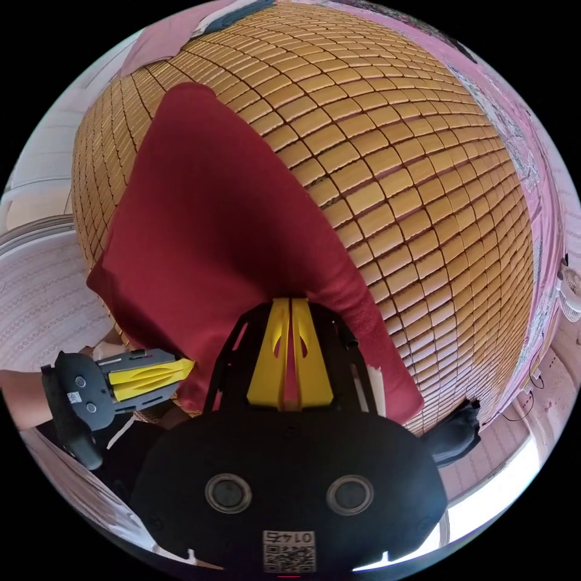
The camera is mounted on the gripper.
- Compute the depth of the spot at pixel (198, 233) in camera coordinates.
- 140mm
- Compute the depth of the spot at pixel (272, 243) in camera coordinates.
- 139mm
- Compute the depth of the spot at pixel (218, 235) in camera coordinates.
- 140mm
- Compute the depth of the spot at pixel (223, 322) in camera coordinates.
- 172mm
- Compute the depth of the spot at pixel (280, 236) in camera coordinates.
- 135mm
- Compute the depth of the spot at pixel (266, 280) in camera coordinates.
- 151mm
